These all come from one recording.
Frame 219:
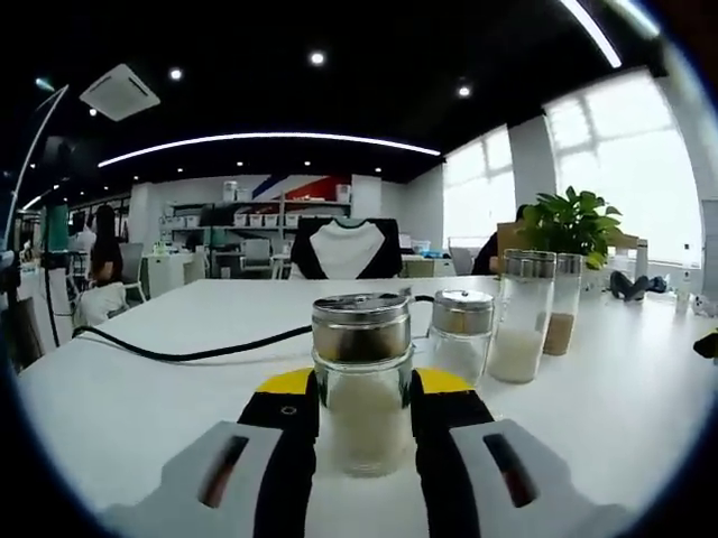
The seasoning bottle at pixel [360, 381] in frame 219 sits 0.082 m from the camera.
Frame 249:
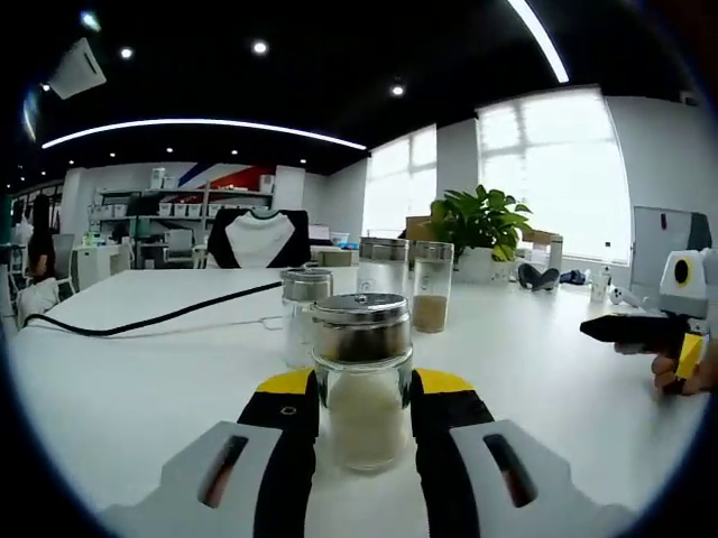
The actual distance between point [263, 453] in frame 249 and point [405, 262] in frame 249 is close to 0.217 m.
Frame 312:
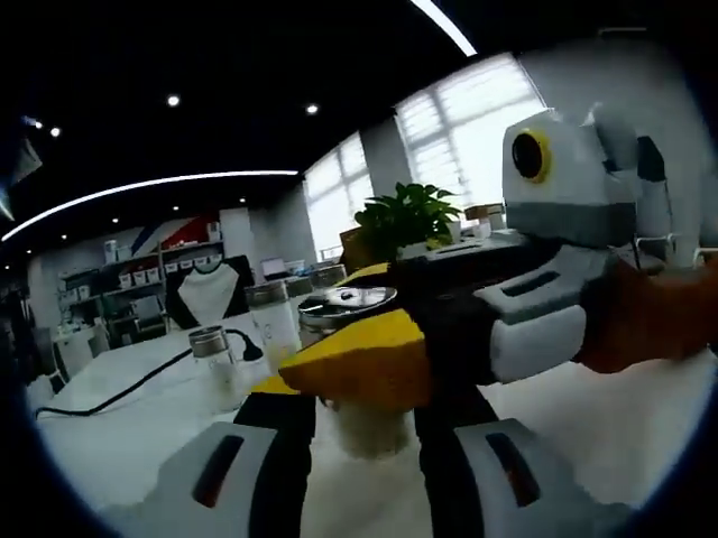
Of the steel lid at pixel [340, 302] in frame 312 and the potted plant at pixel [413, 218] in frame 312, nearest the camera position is the steel lid.
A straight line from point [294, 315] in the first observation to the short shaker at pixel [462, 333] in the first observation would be 0.315 m long.
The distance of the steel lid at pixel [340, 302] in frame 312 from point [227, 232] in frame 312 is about 5.246 m.
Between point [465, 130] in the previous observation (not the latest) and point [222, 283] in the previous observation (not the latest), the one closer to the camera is point [222, 283] in the previous observation (not the latest).
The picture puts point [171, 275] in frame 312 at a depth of 0.819 m.
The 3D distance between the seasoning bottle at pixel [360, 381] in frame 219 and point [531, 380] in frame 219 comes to 0.193 m.
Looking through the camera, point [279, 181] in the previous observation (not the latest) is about 4.618 m away.
